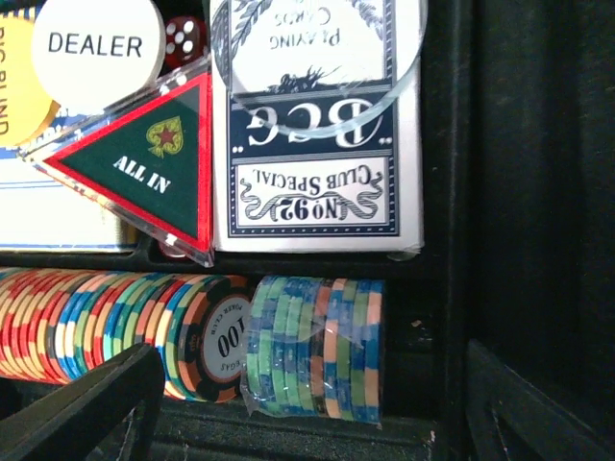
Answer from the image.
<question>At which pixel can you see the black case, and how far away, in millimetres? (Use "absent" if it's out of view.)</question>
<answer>(524, 192), 99 millimeters</answer>
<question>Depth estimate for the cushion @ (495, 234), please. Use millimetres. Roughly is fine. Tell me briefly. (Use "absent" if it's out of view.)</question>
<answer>absent</answer>
